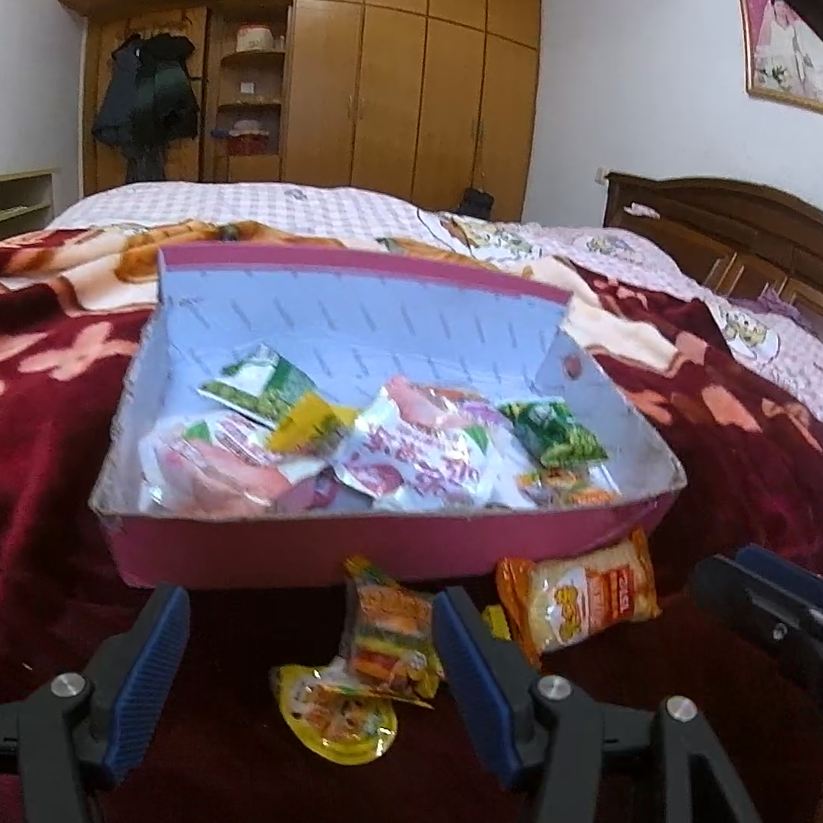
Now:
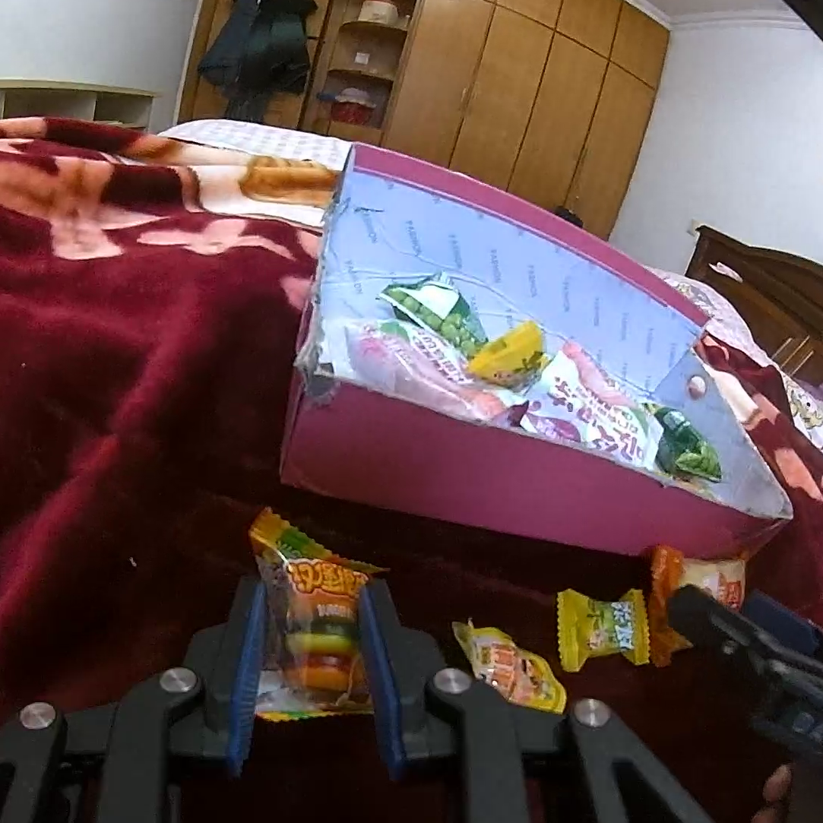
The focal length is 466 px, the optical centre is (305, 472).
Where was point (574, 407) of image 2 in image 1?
[392, 450]
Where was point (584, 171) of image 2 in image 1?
[484, 148]
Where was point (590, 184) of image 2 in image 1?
[493, 159]
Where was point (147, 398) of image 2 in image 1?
[18, 540]
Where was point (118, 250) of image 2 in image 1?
[2, 387]
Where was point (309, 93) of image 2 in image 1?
[203, 134]
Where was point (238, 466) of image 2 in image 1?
[96, 576]
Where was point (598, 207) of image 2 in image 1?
[506, 180]
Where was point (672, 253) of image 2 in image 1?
[587, 206]
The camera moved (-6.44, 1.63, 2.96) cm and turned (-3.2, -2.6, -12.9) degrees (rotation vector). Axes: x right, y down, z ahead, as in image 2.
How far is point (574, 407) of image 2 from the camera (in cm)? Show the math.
In image 1: (392, 450)
Lens distortion: too large to triangulate
Estimated depth ≈ 17.4 cm
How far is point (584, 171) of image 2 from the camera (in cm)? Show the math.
In image 1: (484, 148)
Lens distortion: too large to triangulate
Estimated depth ≈ 204.6 cm
